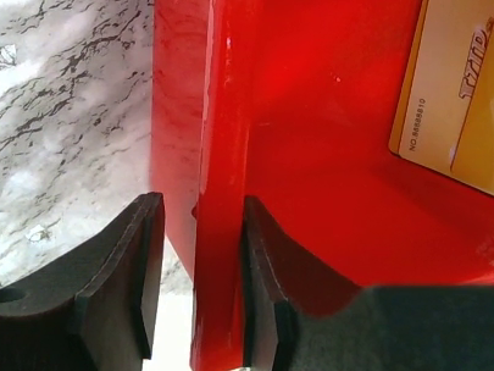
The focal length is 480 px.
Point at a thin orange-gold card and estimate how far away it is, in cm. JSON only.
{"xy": [461, 4], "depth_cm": 19.0}
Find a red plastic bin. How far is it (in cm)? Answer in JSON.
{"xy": [287, 16], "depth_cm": 18.3}
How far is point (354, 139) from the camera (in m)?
0.222
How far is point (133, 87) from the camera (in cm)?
17.3
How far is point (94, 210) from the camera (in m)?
0.187
